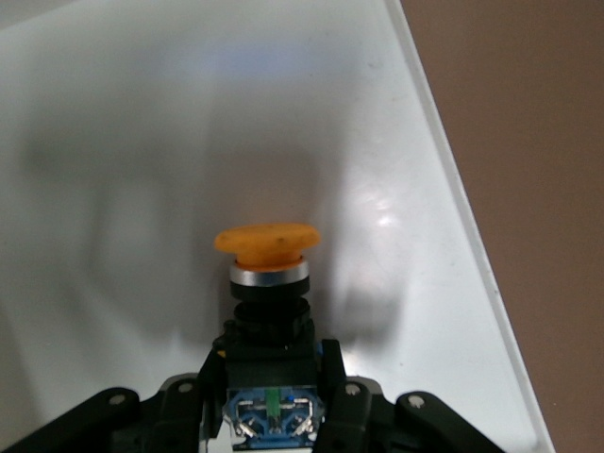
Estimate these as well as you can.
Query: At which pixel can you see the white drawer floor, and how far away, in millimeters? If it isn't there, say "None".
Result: column 142, row 170, 153 millimeters
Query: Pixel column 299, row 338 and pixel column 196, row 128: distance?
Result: 94 millimeters.
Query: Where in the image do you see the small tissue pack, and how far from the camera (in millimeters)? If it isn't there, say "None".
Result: None
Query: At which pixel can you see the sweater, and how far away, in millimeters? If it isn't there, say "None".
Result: None
